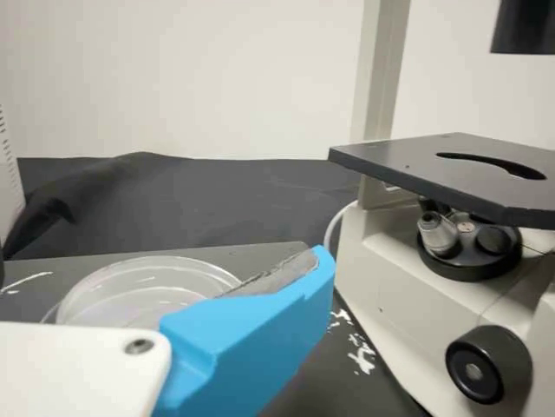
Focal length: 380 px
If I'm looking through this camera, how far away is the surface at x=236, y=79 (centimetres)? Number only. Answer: 93.2
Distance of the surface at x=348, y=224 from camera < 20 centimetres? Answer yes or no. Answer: No
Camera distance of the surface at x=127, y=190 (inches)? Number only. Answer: 28.8
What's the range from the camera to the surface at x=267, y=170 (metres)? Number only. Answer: 0.898
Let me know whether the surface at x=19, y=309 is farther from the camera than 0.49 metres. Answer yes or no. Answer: No
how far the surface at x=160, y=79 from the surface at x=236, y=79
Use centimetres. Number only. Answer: 18.3
